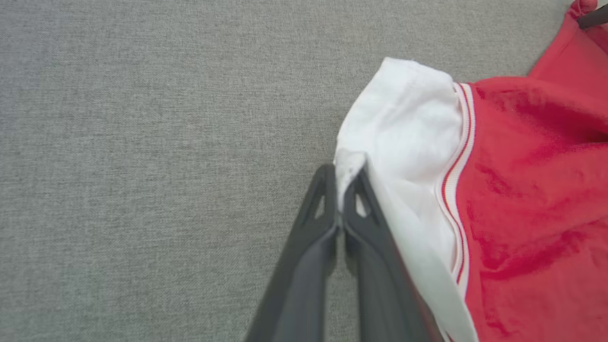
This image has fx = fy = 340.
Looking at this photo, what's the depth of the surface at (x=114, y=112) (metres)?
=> approx. 0.182 m
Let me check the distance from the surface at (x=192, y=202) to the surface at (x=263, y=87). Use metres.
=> approx. 0.077 m
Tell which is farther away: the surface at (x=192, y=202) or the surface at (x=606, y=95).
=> the surface at (x=606, y=95)
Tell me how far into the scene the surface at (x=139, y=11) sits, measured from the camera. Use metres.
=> approx. 0.207 m
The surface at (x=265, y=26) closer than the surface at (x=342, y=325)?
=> no
